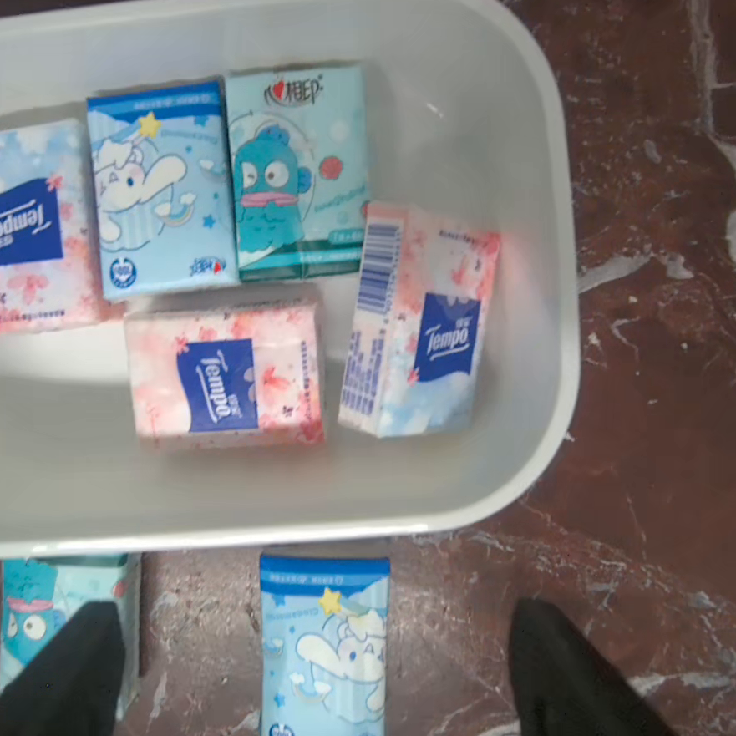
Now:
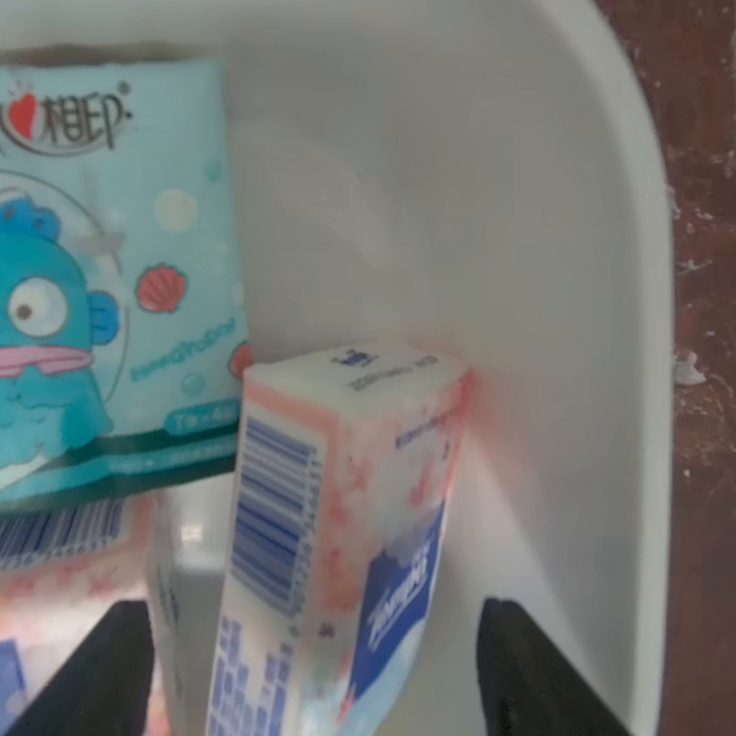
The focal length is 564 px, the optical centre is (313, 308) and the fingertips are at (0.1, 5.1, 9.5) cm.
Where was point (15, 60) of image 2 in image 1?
[276, 69]
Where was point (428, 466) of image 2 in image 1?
[464, 265]
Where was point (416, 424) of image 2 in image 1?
[453, 231]
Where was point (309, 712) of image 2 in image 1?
[392, 362]
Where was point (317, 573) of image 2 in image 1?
[397, 287]
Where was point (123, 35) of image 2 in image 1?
[320, 57]
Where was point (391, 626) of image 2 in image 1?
[444, 355]
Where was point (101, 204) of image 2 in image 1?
[307, 128]
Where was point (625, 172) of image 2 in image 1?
[544, 114]
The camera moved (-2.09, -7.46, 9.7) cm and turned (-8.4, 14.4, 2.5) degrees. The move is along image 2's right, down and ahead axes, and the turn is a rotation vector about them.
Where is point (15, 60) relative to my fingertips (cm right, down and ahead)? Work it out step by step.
Match in image 1: (276, 69)
Lens distortion: small, but non-square pixels can throw off triangulation
Depth ≈ 9.1 cm
Right of the camera ≈ -4.8 cm
Down from the camera ≈ -3.7 cm
Offset = (right, down, depth) - fingertips = (-4.8, -3.7, 9.1) - (0.1, 5.1, 9.5) = (-4.9, -8.8, -0.4) cm
Between the fingers? no
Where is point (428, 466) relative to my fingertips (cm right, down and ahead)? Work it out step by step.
Match in image 1: (464, 265)
Lens distortion: small
Corrected for the turn = (464, 265) rotated by (8.4, -14.4, -2.5) degrees = (317, 179)
Parallax in y = 179 - 466 = -287 px
Pixels from centre = 179 - 308 = -129 px
Depth = (focal length · move down - pixels from centre · move ahead) / parallax = (564 · (-7.46) - (-129) · 9.7) / (-287) = (-4207.44 - (-1251.3)) / (-287) = -2956.14 / (-287) = 10.3 cm
Right of the camera ≈ 2.1 cm
Down from the camera ≈ 2.7 cm
Offset = (right, down, depth) - fingertips = (2.1, 2.7, 10.3) - (0.1, 5.1, 9.5) = (2.0, -2.4, 0.8) cm
Between the fingers? no
